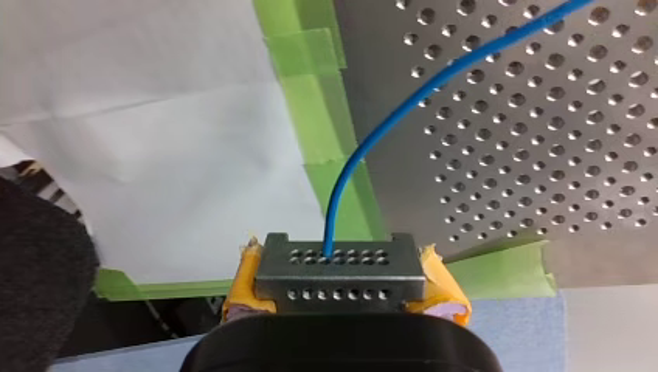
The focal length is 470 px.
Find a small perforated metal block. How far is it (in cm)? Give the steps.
Pixel: (368, 279)
Opposite edges: (258, 273), (422, 273)
Apparent size = 422 - 258 = 164 px
Physical size ≈ 4.0 cm
Distance from the camera = focal length * physical size / apparent size = 470 * 4.0 / 164 = 11.5 cm
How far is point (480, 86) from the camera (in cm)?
26.5
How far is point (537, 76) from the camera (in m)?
0.259
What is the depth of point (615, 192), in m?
0.298
